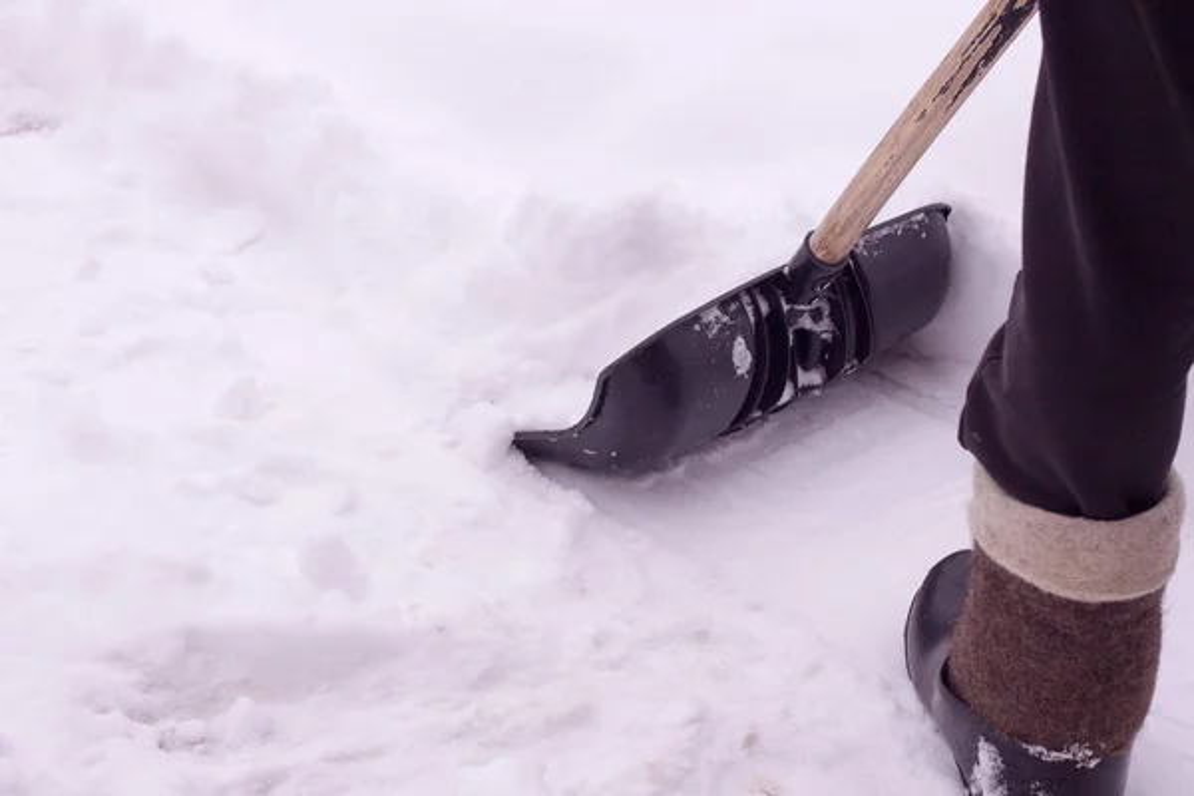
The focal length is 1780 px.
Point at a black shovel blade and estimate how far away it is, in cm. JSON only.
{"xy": [757, 353], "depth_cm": 167.2}
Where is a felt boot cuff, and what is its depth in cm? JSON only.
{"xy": [1079, 544], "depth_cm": 119.5}
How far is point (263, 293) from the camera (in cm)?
181.5
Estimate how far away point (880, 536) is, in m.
1.65
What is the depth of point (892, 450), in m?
1.76
